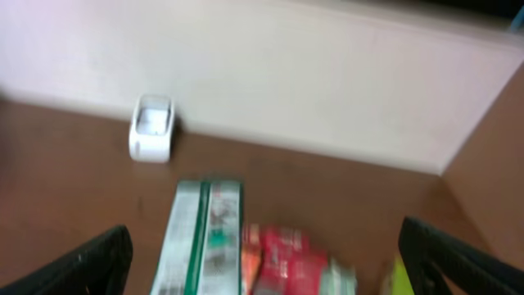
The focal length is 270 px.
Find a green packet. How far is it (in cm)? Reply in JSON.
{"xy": [199, 262], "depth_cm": 42.5}
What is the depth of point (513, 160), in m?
0.564
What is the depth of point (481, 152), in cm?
64.4
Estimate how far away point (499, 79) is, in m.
0.602
